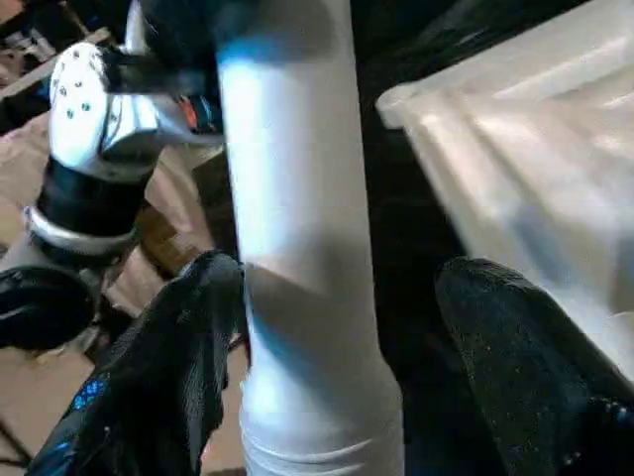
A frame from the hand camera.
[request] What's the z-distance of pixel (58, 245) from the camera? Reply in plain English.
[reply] Maybe 10.0 inches.
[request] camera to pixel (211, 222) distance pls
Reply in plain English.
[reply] 20.8 inches, roughly.
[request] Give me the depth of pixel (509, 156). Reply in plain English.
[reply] Depth: 14.0 inches.
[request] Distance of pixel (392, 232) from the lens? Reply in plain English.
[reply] Maybe 15.0 inches.
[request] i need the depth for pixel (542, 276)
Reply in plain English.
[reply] I'd estimate 10.1 inches.
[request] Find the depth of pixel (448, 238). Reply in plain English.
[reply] Roughly 13.6 inches.
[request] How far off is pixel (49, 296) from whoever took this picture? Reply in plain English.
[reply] About 10.4 inches from the camera.
